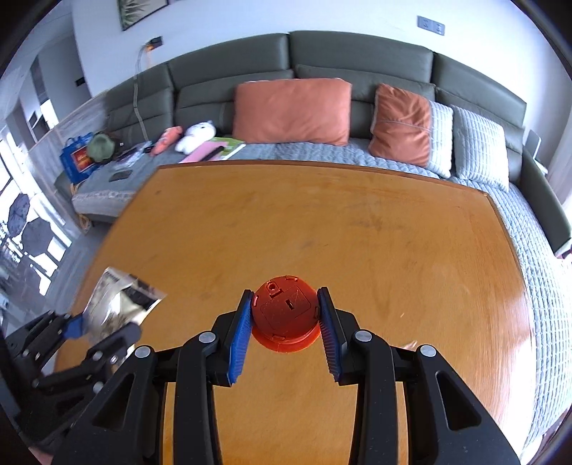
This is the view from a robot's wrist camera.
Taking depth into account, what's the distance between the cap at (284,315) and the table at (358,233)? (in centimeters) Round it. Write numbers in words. Twenty centimetres.
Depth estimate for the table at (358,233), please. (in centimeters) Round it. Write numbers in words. Twenty-seven centimetres.
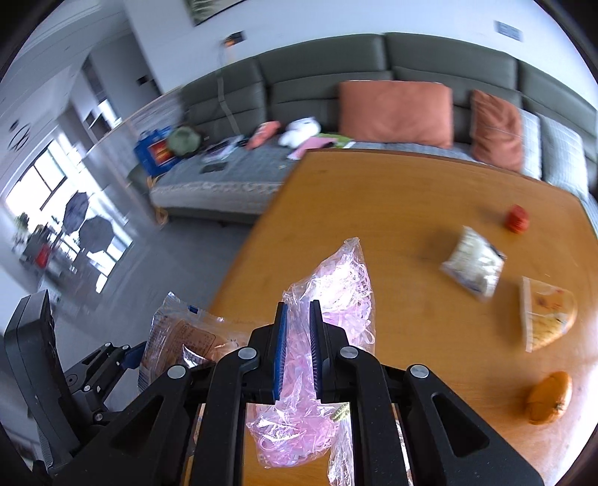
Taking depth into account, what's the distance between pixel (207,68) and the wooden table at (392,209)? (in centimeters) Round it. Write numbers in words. One hundred eighty-seven centimetres.
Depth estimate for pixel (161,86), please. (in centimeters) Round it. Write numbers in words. One hundred forty-eight centimetres.
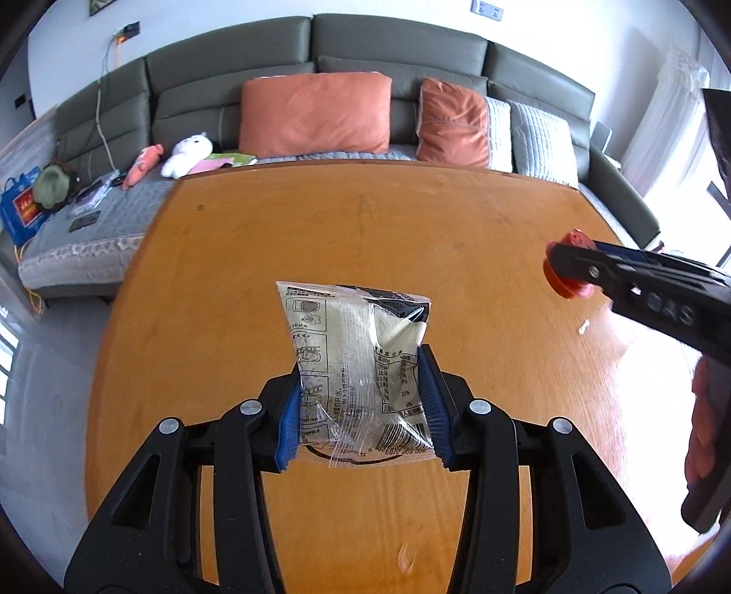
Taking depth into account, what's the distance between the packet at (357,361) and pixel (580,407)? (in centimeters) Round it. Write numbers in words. Twenty-three centimetres.
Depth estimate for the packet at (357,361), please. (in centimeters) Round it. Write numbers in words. Nine centimetres.
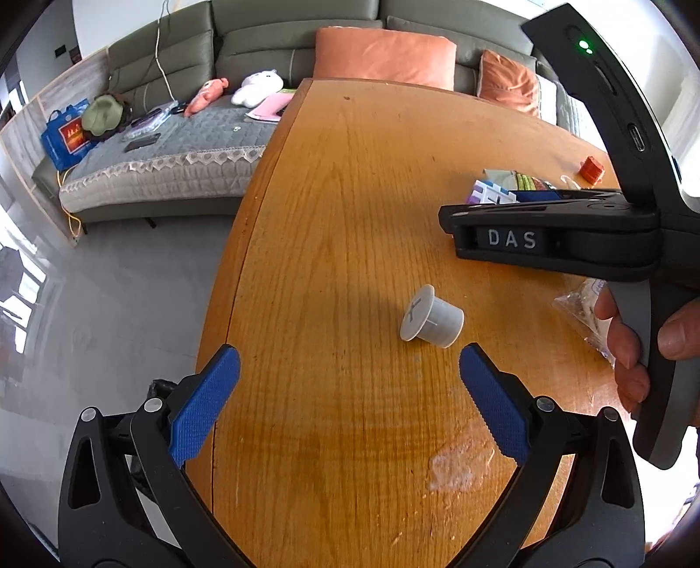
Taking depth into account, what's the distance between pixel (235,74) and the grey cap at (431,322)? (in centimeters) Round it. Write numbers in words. One hundred twenty-seven centimetres.
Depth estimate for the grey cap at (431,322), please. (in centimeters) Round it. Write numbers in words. Thirteen centimetres.
